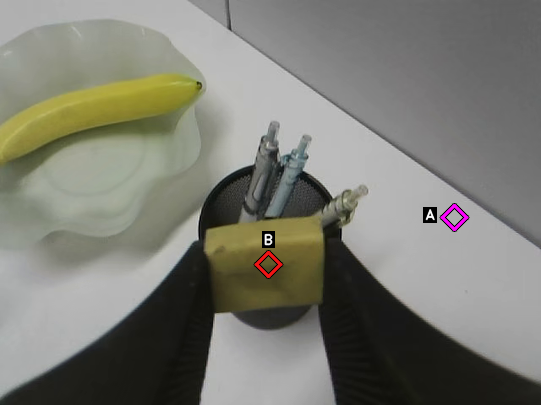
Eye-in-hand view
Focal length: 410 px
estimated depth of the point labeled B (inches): 4
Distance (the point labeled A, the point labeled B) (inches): 11
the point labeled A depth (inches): 13
